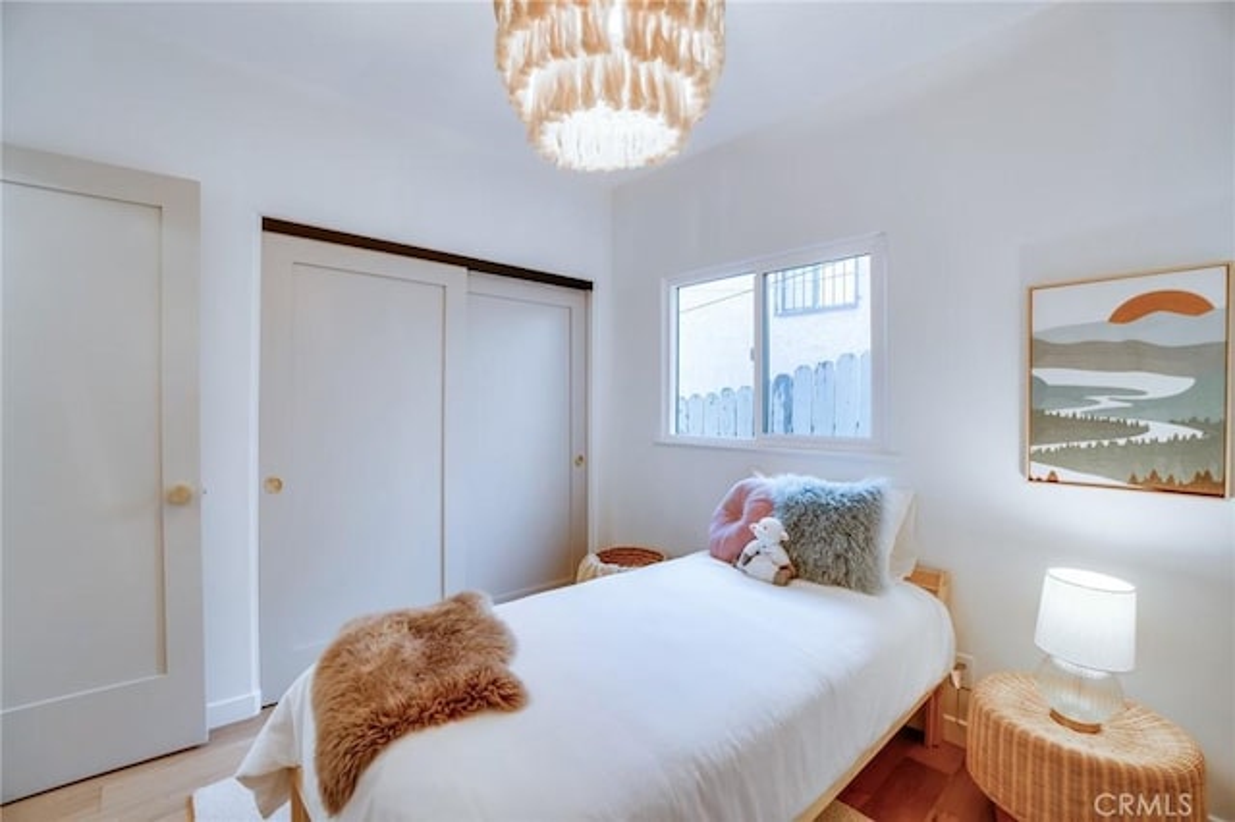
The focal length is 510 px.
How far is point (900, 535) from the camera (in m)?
2.078
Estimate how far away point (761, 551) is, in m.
2.074
